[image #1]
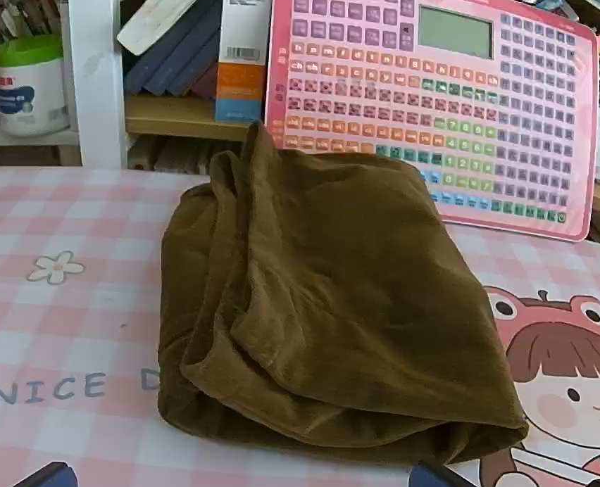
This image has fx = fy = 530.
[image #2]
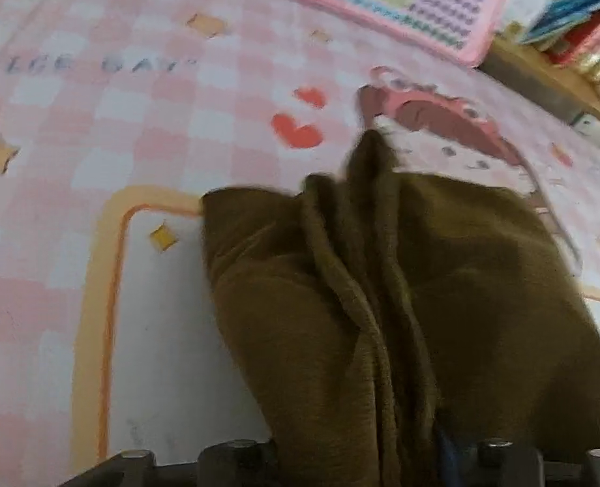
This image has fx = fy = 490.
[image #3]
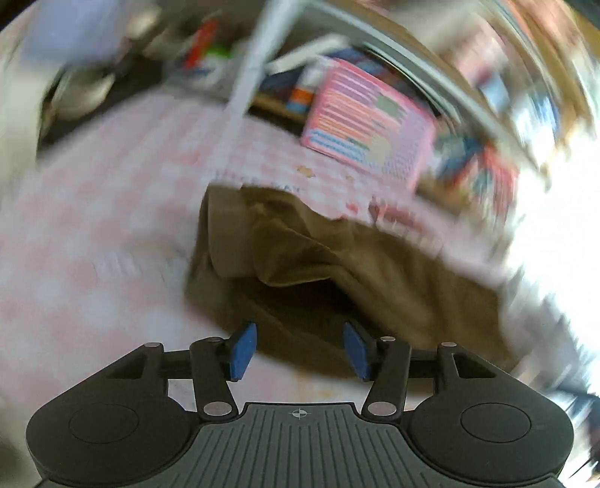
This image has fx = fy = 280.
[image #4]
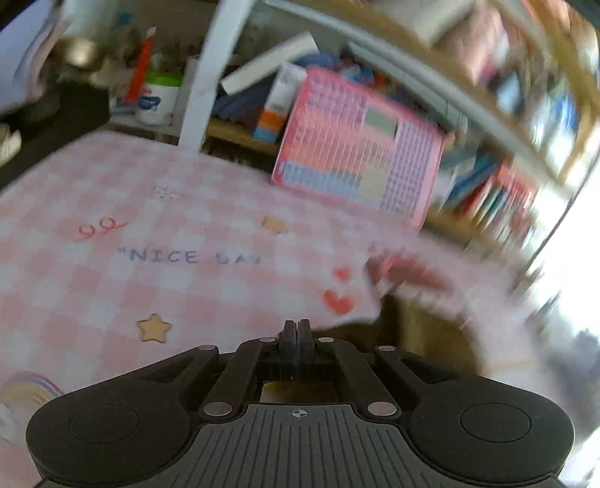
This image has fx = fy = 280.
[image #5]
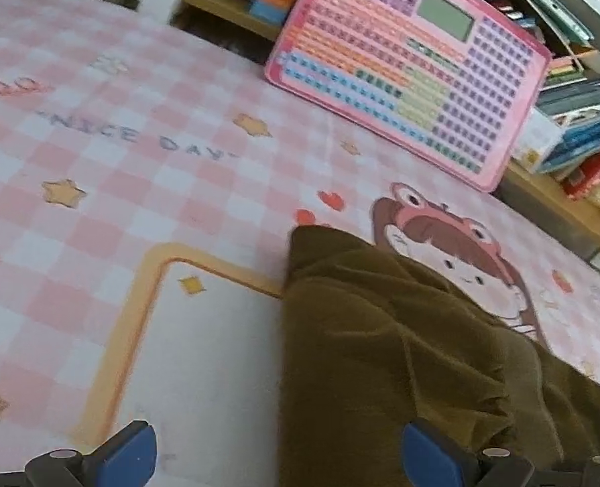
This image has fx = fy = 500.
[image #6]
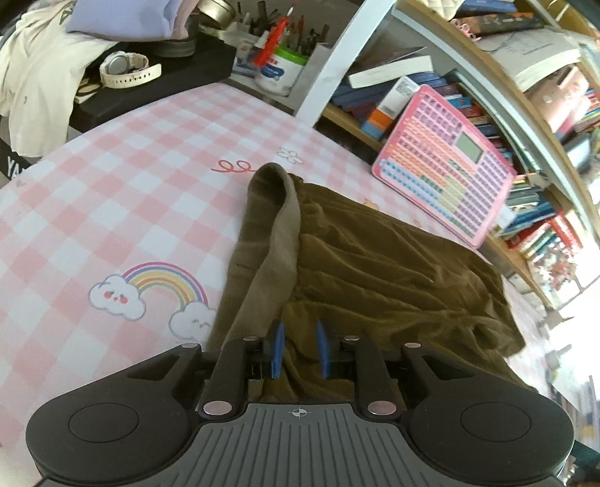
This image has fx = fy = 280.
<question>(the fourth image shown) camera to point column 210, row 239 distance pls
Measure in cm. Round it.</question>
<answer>28 centimeters.</answer>
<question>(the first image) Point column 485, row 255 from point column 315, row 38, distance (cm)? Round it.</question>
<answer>22 centimeters</answer>
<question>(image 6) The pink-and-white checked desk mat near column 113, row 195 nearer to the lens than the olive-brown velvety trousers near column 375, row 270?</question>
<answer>yes</answer>
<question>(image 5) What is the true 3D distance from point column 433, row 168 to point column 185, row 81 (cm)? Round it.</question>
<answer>I get 30 centimeters.</answer>
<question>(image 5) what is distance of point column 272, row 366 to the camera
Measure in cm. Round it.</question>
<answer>26 centimeters from the camera.</answer>
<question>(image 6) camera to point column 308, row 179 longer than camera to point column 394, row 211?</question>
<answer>no</answer>
